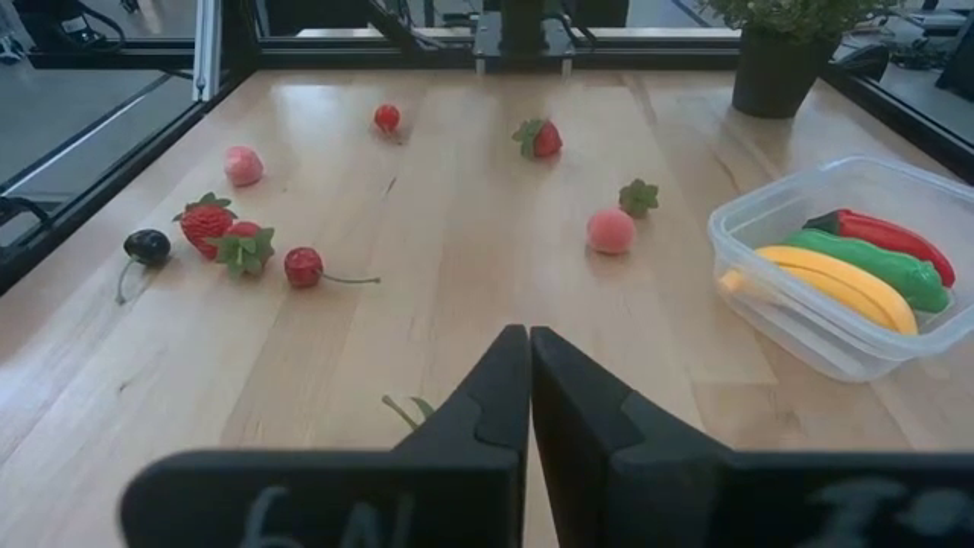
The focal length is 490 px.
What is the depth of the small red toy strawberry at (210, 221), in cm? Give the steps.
Physical size ≈ 4.0 cm
Endpoints: (190, 242), (231, 201)
Apparent size = √((231 - 190)² + (242 - 201)²) = 58 px
Distance = focal length × physical size / apparent size = 490 × 4.0 / 58 = 33.8 cm
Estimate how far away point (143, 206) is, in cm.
40.0
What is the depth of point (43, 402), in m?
0.253
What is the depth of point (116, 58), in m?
0.687
